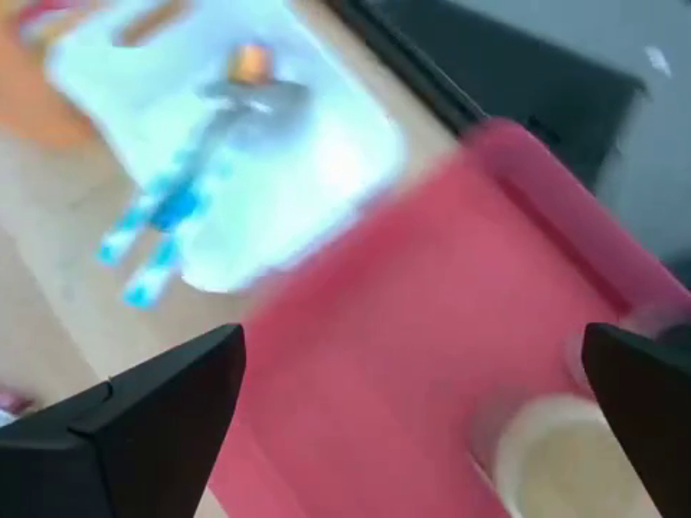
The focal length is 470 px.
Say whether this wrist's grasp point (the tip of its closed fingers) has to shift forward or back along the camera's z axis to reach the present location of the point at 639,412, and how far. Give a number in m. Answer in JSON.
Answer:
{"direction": "back", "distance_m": 0.024}

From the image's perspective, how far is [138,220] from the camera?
26.4cm

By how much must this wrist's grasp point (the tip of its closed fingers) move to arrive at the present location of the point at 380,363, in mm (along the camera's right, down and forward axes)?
(7, 49, 193)

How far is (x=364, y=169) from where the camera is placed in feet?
1.074

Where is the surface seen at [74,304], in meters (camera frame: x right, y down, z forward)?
(-0.191, 0.032, 0.336)

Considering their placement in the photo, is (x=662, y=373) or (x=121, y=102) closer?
(x=662, y=373)

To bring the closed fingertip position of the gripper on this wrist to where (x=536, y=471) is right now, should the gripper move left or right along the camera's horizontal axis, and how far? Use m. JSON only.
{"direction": "right", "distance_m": 0.059}

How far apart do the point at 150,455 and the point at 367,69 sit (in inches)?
13.21

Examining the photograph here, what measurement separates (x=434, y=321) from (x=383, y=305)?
3.5 centimetres

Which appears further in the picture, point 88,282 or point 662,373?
point 88,282

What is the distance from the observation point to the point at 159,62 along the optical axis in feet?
1.091

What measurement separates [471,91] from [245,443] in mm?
293

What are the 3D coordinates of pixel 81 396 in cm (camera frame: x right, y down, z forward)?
(-4.0, 2.1, 7.2)

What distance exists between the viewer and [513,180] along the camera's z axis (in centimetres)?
29.9

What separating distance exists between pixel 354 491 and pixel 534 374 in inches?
5.27

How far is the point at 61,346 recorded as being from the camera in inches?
13.03

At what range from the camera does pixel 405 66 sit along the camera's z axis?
34.3 cm

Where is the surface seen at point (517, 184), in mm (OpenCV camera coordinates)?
(112, -48, 297)

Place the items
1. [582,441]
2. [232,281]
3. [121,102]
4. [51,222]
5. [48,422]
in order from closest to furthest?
[48,422] → [582,441] → [232,281] → [121,102] → [51,222]

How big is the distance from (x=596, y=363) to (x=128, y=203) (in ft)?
1.098

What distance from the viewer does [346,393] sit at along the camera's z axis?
30.0 cm

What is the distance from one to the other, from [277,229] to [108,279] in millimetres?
126

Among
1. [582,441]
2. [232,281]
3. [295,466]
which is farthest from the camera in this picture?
[295,466]

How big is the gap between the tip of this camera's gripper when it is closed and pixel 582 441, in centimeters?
11.5

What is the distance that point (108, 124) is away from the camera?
29.8 centimetres

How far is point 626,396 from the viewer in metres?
0.088
